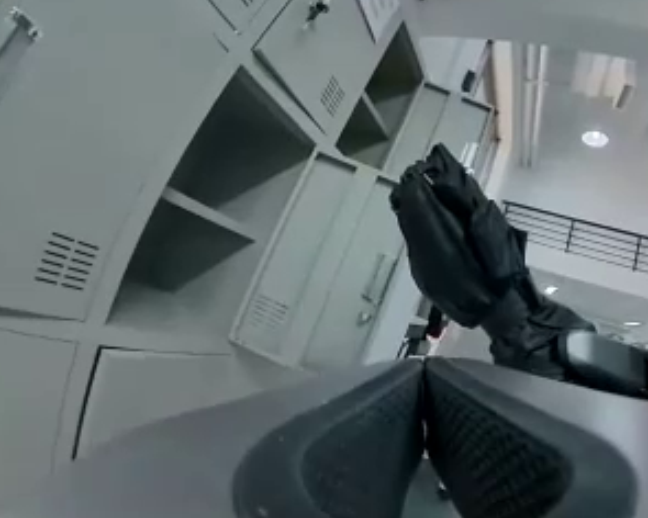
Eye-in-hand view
Operator: Between the spot at pixel (157, 358) and the spot at pixel (313, 271), which is further from where the shot was taken? Answer in a sentence.
Robot: When the spot at pixel (313, 271) and the spot at pixel (157, 358) are compared by camera distance, the farther is the spot at pixel (313, 271).
Operator: Find the depth of the spot at pixel (570, 194). Answer in a sentence.
Robot: The spot at pixel (570, 194) has a depth from the camera of 4773 millimetres.
Operator: Estimate the distance from the camera to the spot at pixel (517, 137). Answer in a sentence.
Robot: From the lens, the spot at pixel (517, 137) is about 4844 millimetres away.
Operator: Who's closer to the camera, the spot at pixel (374, 411) or the spot at pixel (455, 209)? Answer in a sentence.
Robot: Of the spot at pixel (374, 411) and the spot at pixel (455, 209), the lower depth value goes to the spot at pixel (374, 411).
